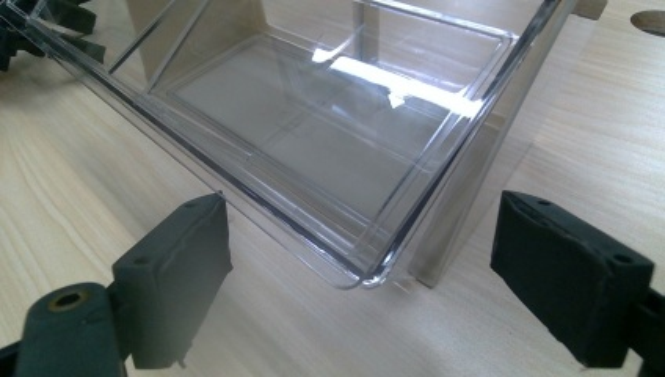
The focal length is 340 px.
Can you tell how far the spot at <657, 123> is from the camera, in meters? 0.224 meters
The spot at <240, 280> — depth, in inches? 7.0 inches
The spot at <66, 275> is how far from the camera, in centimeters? 18.8 centimeters
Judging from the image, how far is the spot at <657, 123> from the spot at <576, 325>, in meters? 0.235 meters
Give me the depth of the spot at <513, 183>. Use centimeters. 20.3 centimeters
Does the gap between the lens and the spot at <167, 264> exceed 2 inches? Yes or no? yes
